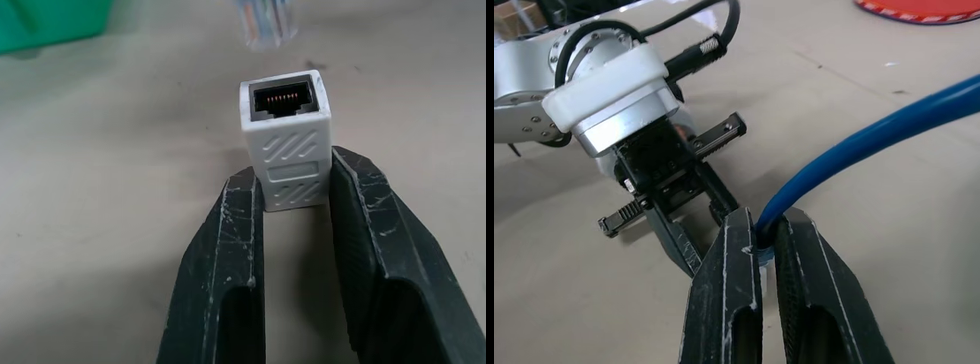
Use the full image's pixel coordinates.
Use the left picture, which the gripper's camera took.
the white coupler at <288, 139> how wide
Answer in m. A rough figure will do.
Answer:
Around 0.02 m, I'd say.
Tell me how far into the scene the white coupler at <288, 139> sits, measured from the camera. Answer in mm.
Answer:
About 82 mm.
